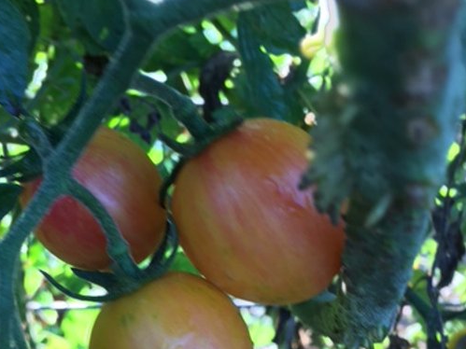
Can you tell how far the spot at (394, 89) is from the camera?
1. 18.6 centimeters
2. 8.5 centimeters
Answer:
1.
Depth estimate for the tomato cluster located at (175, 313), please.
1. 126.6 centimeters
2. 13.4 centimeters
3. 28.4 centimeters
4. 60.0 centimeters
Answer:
3.
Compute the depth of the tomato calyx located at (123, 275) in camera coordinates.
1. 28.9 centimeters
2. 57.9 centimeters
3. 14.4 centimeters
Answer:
1.
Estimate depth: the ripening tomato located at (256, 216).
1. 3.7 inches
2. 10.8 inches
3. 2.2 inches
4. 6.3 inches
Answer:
2.
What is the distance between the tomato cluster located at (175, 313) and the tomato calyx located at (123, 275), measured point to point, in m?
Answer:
0.016 meters
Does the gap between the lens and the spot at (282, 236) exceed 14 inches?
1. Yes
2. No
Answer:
2.
